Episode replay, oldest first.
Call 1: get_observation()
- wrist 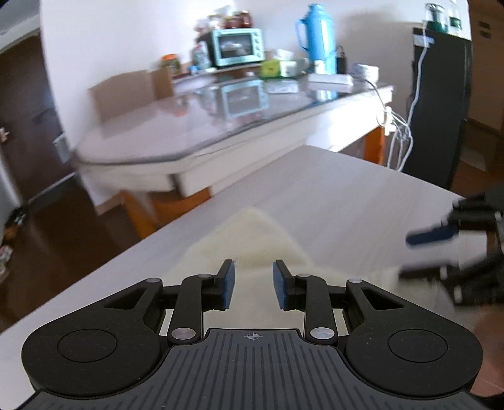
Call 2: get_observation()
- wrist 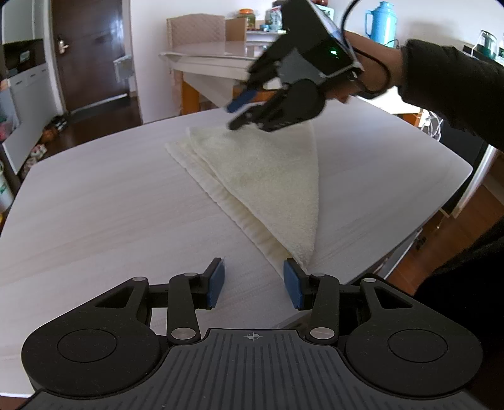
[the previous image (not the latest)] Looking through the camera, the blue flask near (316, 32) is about 73 centimeters away.
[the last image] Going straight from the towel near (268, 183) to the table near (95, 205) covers 19 centimeters.
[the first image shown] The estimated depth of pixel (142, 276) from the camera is 25 centimeters.
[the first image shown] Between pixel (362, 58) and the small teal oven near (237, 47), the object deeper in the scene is the small teal oven near (237, 47).
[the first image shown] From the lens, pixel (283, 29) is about 135 centimeters away.
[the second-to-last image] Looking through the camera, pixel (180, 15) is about 130 centimeters away.
